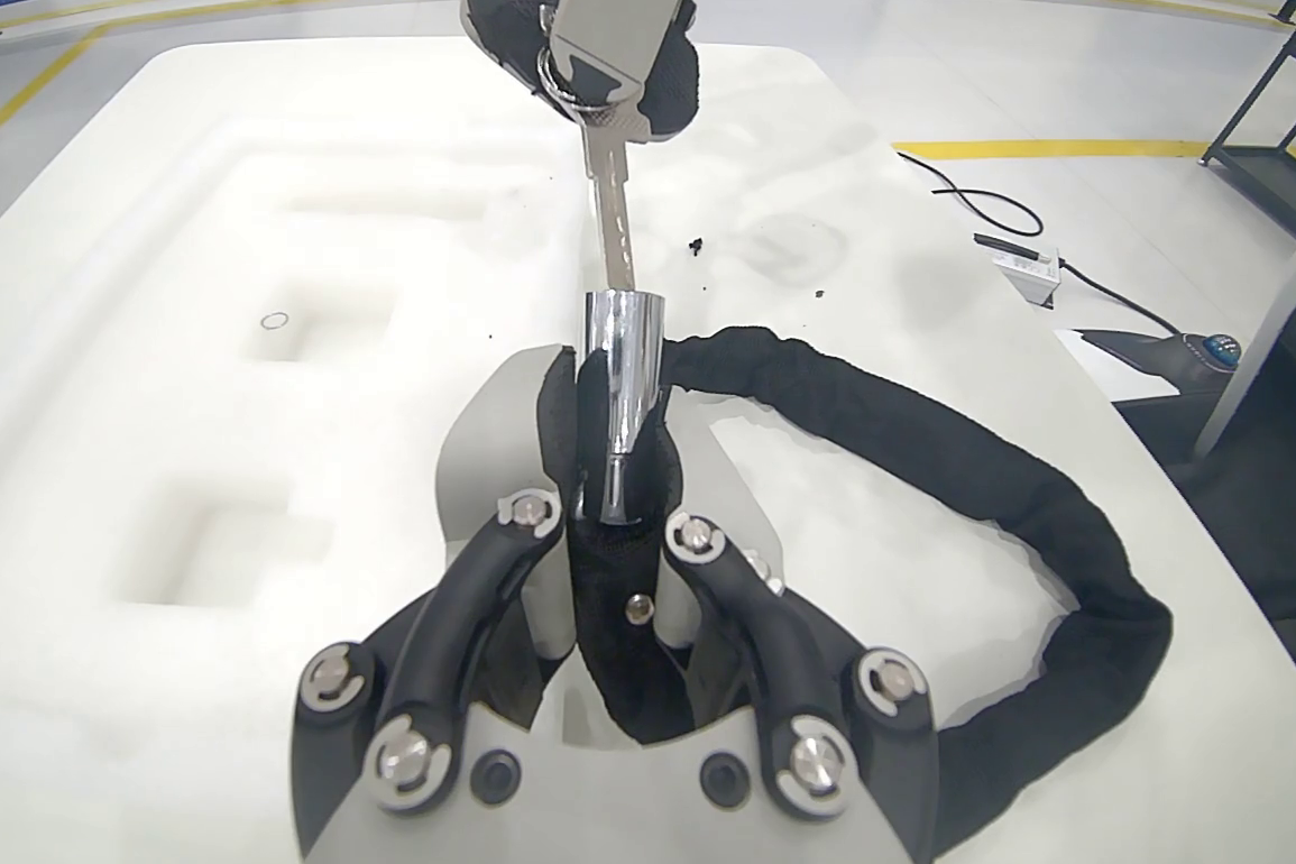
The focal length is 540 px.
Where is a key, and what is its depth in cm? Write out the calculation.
Location: (604, 145)
Opposite edges: (602, 126), (621, 289)
Apparent size = √((621 − 602)² + (289 − 126)²) = 164 px
True size ≈ 3.6 cm
Distance from the camera = focal length × true size ÷ apparent size = 540 × 3.6 ÷ 164 = 11.9 cm
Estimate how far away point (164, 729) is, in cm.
11.9
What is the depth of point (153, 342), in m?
0.199
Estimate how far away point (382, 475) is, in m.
0.170
